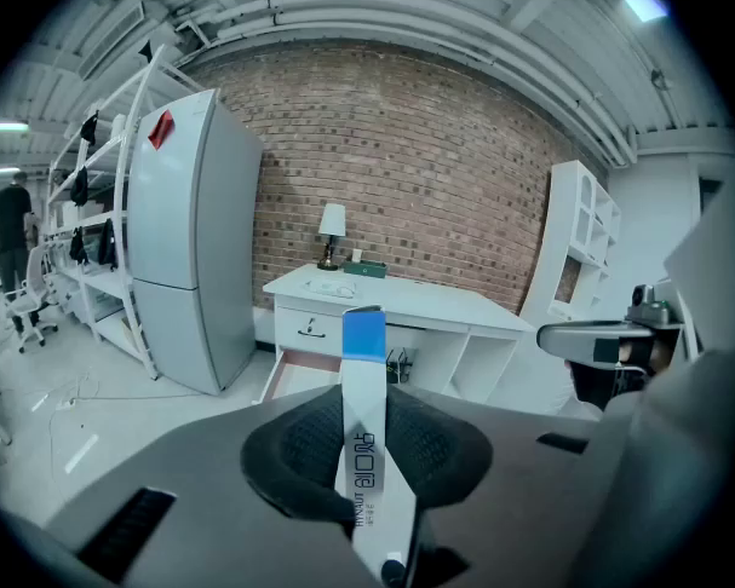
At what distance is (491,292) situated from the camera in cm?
137.2

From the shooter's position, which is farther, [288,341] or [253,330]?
[253,330]

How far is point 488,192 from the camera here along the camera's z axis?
1128mm

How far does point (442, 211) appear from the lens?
1164 millimetres

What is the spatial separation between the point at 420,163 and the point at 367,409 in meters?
1.40

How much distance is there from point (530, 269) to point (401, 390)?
6.326 feet

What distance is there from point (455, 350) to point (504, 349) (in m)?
0.36

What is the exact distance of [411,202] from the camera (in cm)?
114.1

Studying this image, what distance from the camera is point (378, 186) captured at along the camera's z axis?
110.2 cm

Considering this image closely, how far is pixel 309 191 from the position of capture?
42.72 inches

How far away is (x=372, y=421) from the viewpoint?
0.277 feet

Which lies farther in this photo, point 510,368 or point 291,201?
point 510,368

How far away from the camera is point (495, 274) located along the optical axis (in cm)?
132.6

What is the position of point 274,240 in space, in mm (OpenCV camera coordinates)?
(-648, -380, 1167)

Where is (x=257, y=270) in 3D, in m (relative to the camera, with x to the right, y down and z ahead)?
(-0.814, -0.178, 1.224)

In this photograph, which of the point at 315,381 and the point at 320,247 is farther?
the point at 320,247

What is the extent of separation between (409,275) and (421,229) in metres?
0.33

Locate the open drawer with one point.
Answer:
(290,378)
